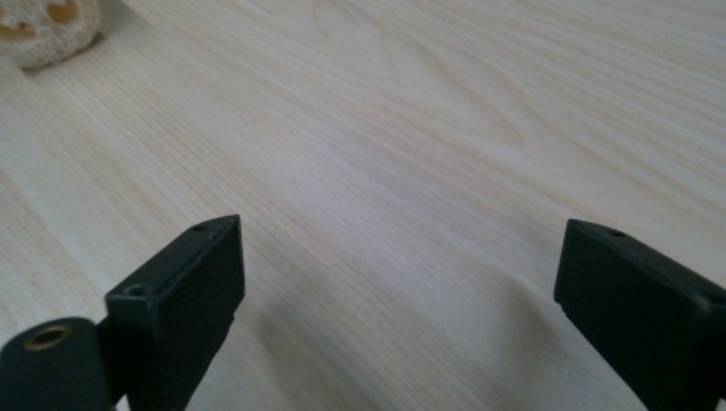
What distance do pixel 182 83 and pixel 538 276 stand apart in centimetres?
15.3

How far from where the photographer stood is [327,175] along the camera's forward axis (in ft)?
0.430

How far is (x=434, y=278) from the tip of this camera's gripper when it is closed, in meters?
0.020

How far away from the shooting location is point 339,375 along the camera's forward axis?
9.9 cm

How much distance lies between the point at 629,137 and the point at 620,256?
0.302 ft

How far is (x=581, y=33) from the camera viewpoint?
169mm

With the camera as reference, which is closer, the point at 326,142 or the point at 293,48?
the point at 326,142

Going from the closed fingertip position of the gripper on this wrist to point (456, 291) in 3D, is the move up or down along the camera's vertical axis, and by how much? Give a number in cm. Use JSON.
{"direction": "down", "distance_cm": 1.9}

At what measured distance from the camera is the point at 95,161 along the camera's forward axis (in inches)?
5.31

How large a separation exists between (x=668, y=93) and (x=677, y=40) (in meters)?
0.037

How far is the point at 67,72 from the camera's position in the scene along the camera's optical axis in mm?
158

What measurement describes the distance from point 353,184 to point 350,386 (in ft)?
0.208

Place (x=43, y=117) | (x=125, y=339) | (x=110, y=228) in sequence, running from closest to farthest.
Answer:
(x=125, y=339) < (x=110, y=228) < (x=43, y=117)

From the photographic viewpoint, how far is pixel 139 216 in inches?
4.87

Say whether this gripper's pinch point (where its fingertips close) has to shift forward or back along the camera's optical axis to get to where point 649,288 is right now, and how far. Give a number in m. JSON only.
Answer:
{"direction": "back", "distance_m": 0.048}

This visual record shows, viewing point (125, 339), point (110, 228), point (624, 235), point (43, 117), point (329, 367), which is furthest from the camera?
point (43, 117)

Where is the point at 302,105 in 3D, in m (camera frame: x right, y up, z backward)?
(-0.024, 0.040, -0.148)

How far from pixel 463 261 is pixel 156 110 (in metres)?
0.130

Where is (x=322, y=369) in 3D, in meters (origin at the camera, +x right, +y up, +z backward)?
(-0.011, -0.044, -0.100)

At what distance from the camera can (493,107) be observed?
14.7 cm

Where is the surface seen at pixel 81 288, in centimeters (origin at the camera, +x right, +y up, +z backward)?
(-8.5, -2.5, -11.2)

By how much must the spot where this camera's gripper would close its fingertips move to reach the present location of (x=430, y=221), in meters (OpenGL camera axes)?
(0.013, 0.001, -0.010)

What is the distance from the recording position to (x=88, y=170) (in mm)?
133

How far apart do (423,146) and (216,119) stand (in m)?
0.081

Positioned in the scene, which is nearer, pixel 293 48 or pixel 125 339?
pixel 125 339

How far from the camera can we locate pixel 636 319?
68 millimetres
